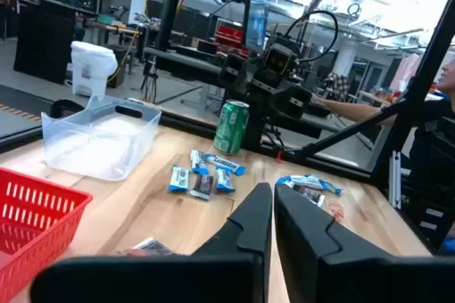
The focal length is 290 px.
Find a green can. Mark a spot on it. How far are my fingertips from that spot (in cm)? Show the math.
Where the fingertips would meet: at (273, 196), depth ≈ 11.0 cm
Green can: at (233, 119), depth ≈ 65.3 cm
Forward = object depth - fingertip depth = 65.3 - 11.0 = 54.3 cm
Right of the fingertips ≈ -4.1 cm
Down from the fingertips ≈ -7.7 cm
Distance = sqrt(forward^2 + right^2 + down^2) = sqrt(54.3^2 + (-4.1)^2 + (-7.7)^2) = 55.0 cm
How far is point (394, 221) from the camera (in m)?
0.59
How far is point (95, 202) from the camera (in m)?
0.39
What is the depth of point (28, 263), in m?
0.24
